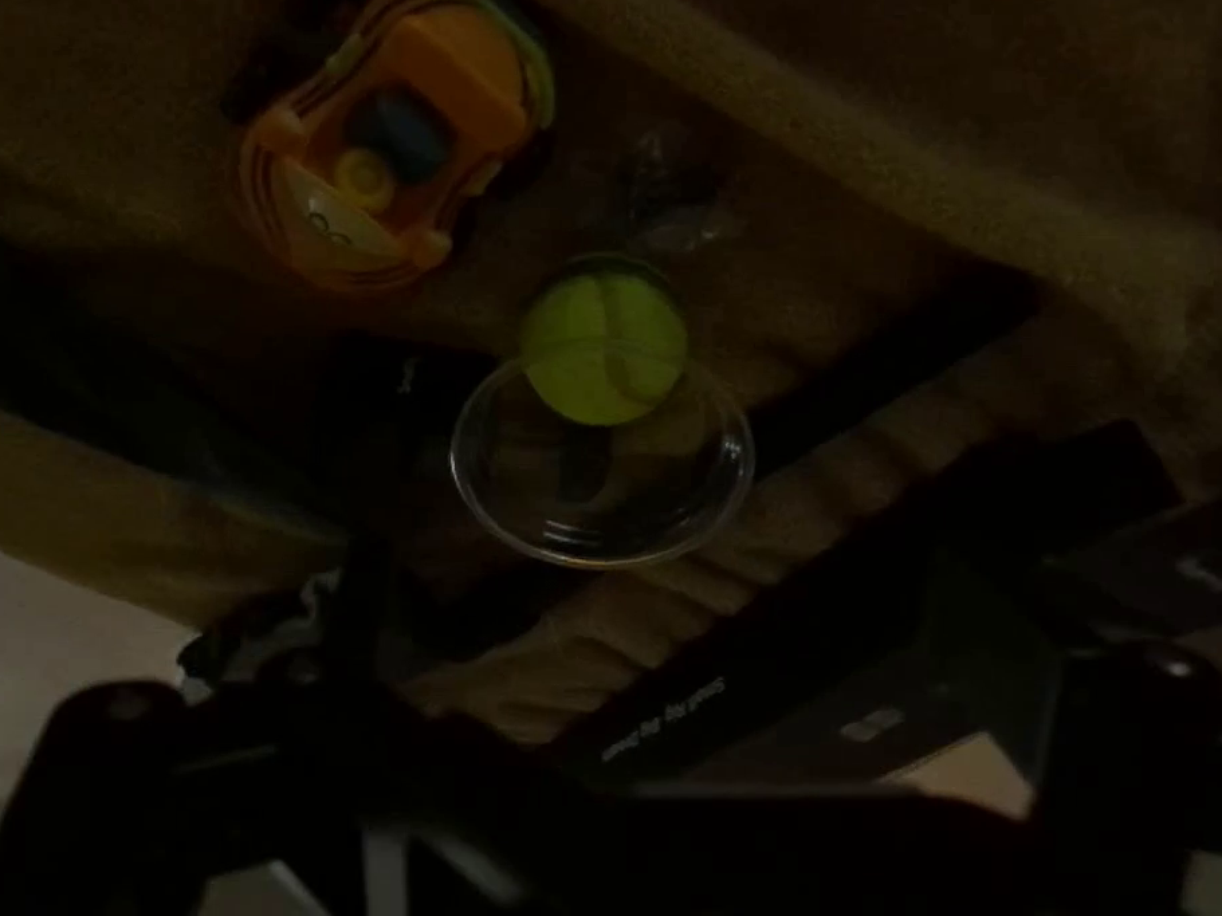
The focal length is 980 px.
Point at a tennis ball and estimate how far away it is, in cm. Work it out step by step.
Location: (604, 341)
Edges: (545, 401), (663, 290)
Span in pixels = sqrt((663 - 545)^2 + (401 - 290)^2) = 162 px
True span ≈ 6.0 cm
Distance from the camera = focal length * true span / span in pixels = 980 * 6.0 / 162 = 36.3 cm
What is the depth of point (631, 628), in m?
0.530
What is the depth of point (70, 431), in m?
0.395
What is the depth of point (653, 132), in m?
0.340
